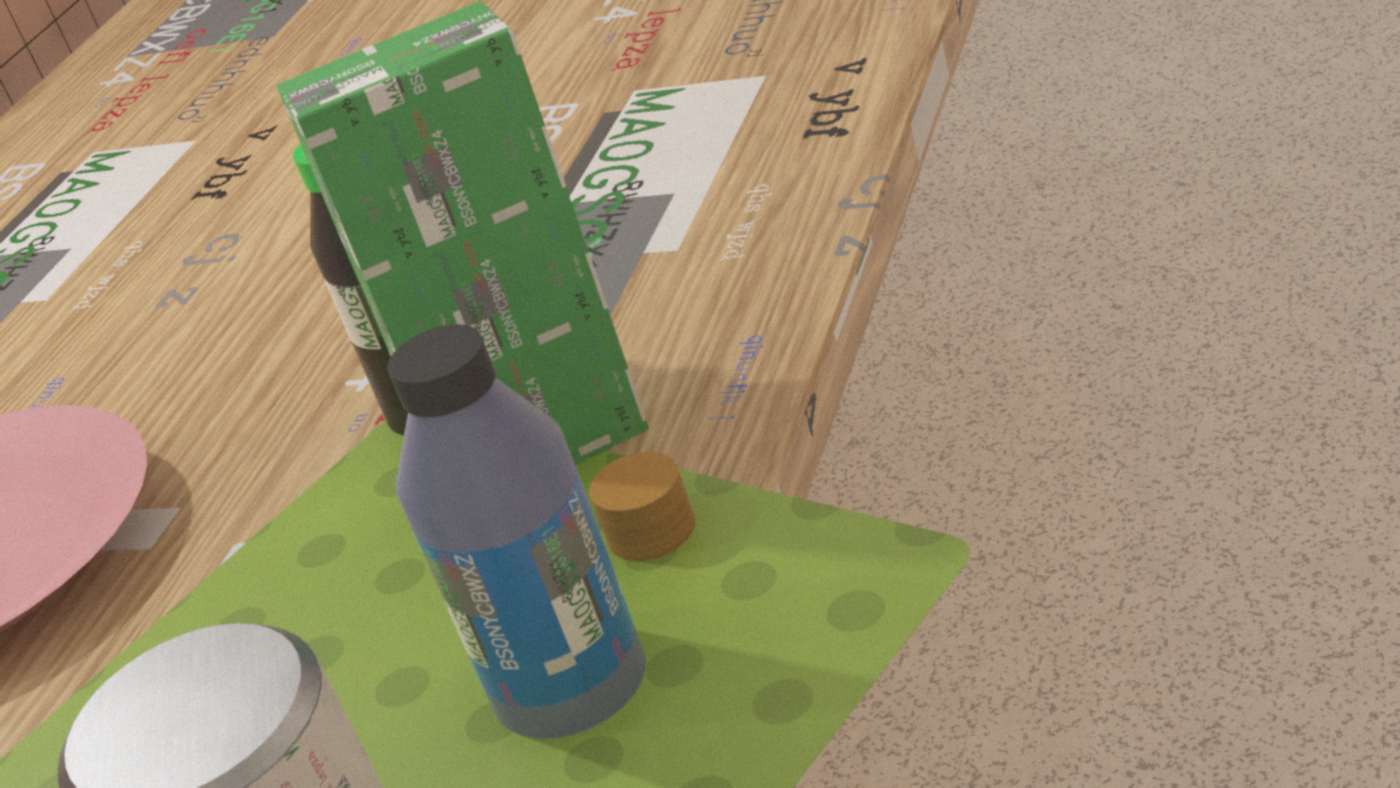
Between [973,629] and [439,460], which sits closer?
[439,460]

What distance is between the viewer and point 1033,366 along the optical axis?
70.24 inches

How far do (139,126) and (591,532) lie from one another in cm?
68.1

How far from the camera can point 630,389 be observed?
2.417 feet

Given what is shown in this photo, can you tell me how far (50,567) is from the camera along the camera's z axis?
775 mm

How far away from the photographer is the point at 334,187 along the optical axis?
2.140 feet

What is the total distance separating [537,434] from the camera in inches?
22.66

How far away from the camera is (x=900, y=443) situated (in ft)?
5.709

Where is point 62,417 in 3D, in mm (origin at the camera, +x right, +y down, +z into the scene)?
(-285, 11, 840)

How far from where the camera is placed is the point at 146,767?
0.486 m

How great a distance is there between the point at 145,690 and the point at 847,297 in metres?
0.376

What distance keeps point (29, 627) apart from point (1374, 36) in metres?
1.793

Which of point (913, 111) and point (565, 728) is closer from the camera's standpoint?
point (565, 728)

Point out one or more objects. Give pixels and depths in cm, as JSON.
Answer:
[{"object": "box", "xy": [466, 214], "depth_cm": 67.6}]

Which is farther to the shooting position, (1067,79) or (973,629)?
(1067,79)

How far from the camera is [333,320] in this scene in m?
0.894

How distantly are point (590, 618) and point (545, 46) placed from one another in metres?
0.573

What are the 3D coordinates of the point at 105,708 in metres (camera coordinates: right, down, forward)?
(-0.162, 0.086, 0.511)
